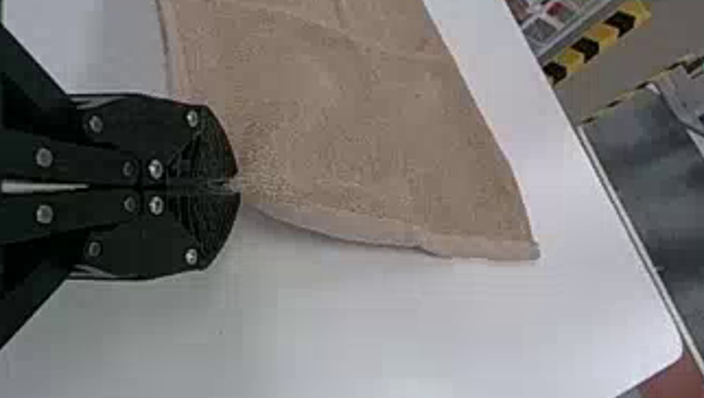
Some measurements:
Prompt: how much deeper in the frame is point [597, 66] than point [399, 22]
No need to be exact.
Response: 191 cm

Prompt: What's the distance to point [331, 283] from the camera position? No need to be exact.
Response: 28 cm

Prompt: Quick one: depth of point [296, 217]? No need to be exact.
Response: 28 cm

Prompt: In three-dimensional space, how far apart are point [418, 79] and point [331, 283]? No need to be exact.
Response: 23 cm

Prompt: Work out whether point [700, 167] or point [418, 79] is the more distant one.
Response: point [700, 167]

